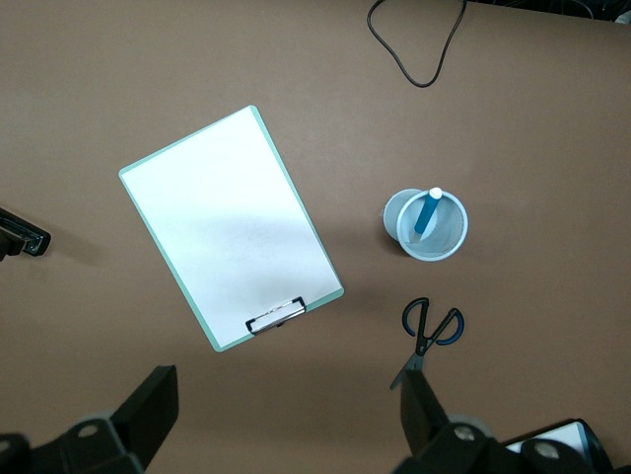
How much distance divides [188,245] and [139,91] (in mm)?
228

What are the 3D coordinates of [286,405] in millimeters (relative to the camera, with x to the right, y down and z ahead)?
(-51, 267, 610)

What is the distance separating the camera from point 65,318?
58.2 cm

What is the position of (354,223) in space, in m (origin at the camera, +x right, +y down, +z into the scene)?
(0.054, -0.022, 0.569)

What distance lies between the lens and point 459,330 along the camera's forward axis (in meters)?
0.591

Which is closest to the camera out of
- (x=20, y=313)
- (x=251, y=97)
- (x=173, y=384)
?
(x=173, y=384)

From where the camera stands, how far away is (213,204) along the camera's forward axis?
1.834 ft

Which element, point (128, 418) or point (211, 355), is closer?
point (128, 418)

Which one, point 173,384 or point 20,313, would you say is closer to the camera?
point 173,384

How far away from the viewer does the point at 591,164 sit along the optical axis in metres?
0.563

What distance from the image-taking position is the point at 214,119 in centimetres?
54.3

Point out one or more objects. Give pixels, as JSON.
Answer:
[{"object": "pale-blue cup", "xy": [431, 227]}]

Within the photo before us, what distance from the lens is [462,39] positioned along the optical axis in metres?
0.533

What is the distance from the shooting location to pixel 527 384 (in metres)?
0.613

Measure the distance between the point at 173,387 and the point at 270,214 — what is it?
1.396 ft

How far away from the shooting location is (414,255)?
18.87 inches

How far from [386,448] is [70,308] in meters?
0.550

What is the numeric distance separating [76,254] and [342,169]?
16.42 inches
